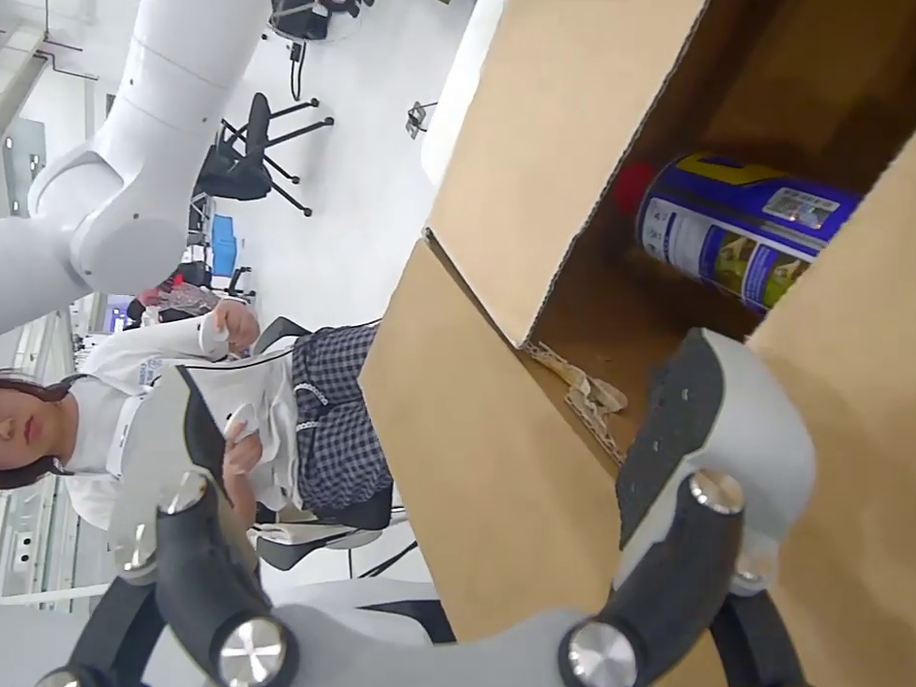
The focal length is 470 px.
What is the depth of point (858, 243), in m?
0.10
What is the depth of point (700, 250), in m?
0.22
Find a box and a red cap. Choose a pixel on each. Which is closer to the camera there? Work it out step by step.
Box: pixel (501, 474), depth ≈ 20.1 cm
Red cap: pixel (630, 189), depth ≈ 26.9 cm
Comparison: 20.1 < 26.9
Closer: box
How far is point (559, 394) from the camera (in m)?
0.18
